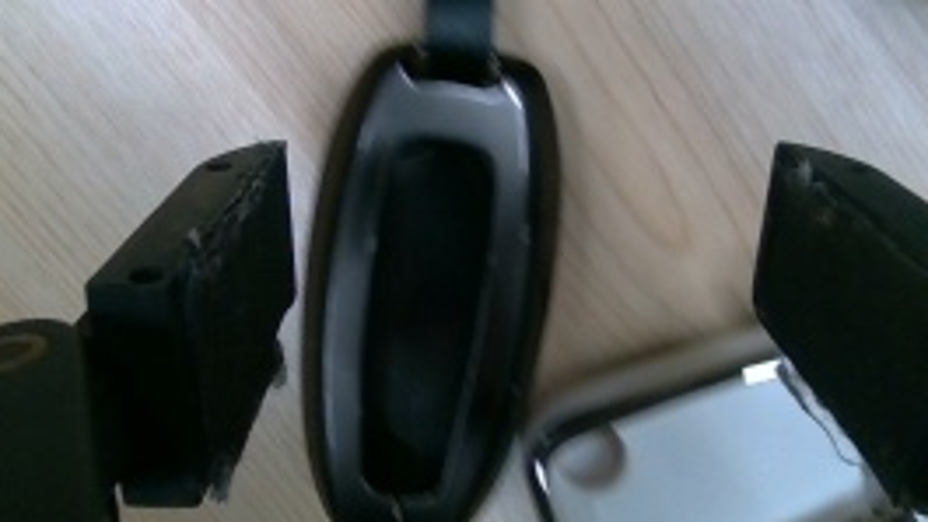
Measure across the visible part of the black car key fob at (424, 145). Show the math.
True size ≈ 3.5 cm
Edges: (335, 134), (554, 161)
Size in the image = √((554 − 335)² + (161 − 134)²) = 221 px
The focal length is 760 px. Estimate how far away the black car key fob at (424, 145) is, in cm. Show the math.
Depth = focal length × true size ÷ size in the image = 760 × 3.5 ÷ 221 = 12.0 cm
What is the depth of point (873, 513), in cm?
13.2
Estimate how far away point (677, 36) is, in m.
0.132
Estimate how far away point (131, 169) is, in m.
0.136
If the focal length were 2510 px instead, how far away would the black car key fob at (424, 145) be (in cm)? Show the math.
Depth = focal length × true size ÷ size in the image = 2510 × 3.5 ÷ 221 = 39.8 cm
